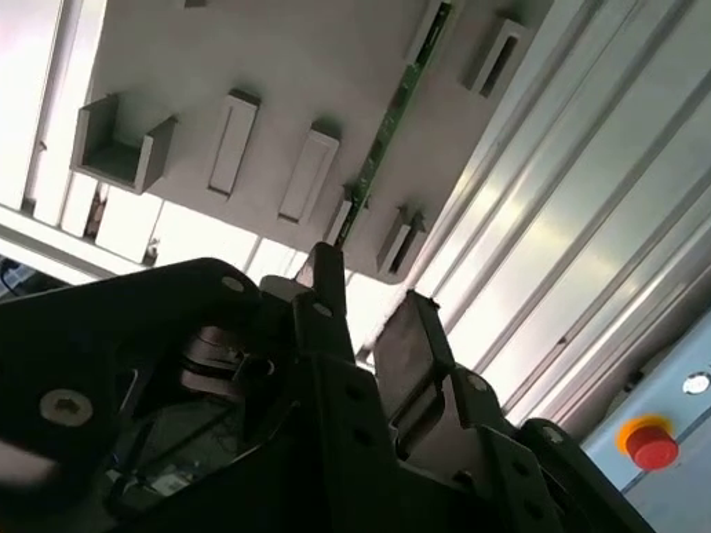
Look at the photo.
How far from the camera would you say the red stop button is (inches)?
13.8

What width must the gripper clear to close on the red stop button (inches)?
1.1

